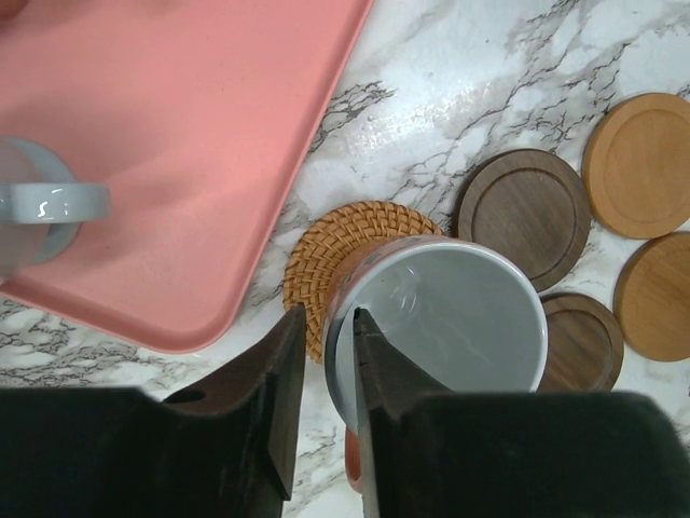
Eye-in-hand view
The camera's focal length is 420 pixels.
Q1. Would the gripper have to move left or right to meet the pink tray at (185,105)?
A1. left

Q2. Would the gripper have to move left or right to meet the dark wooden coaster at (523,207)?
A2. right

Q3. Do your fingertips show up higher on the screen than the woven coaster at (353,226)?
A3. nope

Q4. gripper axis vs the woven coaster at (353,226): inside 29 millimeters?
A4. nope

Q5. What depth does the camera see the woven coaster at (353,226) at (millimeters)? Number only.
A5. 241

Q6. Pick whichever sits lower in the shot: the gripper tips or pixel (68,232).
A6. the gripper tips

